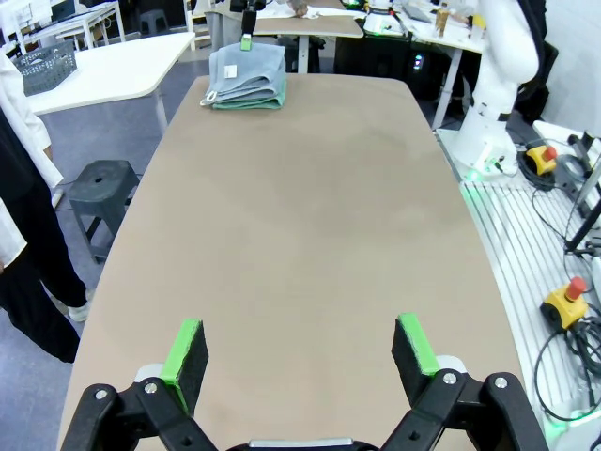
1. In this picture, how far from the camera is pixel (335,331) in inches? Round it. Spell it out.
Sixteen inches.
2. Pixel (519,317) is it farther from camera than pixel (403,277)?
Yes.
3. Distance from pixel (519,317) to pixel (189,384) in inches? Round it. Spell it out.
Twenty-seven inches.
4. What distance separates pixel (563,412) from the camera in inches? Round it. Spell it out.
Seventeen inches.
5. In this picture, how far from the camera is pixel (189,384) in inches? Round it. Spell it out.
Four inches.
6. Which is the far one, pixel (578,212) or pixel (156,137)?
Pixel (156,137).
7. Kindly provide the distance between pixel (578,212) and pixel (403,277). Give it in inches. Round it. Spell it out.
Thirty inches.
